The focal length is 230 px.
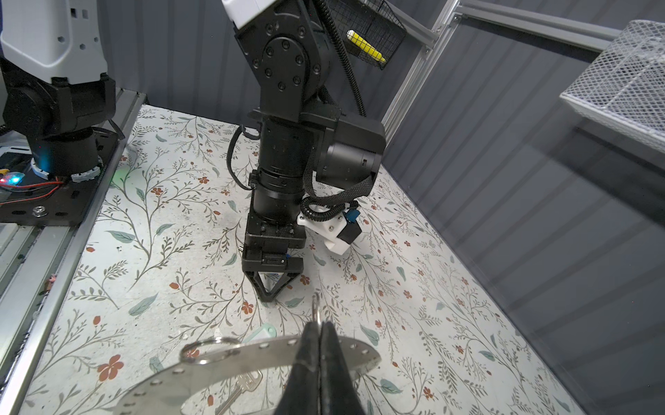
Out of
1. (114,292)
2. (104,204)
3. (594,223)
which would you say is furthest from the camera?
(594,223)

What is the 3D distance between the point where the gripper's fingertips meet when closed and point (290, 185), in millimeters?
173

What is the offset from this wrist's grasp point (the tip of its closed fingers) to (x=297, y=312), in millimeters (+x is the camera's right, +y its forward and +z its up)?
(-31, 228, -93)

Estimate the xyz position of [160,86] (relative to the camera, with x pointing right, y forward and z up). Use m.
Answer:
(-0.394, 0.576, 0.267)

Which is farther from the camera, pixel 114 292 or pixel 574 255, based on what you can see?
pixel 574 255

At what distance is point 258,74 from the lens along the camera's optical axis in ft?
0.633

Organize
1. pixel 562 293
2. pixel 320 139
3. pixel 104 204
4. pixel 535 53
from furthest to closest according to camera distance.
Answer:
pixel 535 53 > pixel 562 293 > pixel 104 204 > pixel 320 139

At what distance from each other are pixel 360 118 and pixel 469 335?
42.0 cm

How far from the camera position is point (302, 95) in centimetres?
19.7

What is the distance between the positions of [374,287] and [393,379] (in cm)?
12.9

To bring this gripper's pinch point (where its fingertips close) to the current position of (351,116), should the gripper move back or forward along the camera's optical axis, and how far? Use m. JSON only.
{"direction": "forward", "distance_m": 0.134}

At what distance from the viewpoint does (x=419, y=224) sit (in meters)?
0.632

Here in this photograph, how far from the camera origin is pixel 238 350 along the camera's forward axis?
0.095m

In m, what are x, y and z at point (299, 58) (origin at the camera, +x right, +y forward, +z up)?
(-0.016, 0.184, 0.106)

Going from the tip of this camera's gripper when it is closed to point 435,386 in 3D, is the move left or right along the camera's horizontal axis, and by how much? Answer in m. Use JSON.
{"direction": "right", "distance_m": 0.161}

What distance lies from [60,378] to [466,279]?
2.140 feet

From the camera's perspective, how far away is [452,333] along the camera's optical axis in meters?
0.404

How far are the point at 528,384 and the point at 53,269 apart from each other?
684 mm

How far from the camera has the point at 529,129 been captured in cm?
51.5

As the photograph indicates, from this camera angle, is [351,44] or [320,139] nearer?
[320,139]

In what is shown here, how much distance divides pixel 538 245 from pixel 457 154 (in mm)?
276

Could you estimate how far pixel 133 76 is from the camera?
1.800ft

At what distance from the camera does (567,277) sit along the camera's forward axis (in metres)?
0.449

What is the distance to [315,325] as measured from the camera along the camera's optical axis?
0.299 feet

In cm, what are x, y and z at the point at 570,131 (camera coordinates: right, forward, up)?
(49.2, 45.8, 12.9)

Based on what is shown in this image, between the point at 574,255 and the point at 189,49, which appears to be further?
the point at 189,49

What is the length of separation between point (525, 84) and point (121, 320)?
81.3 centimetres
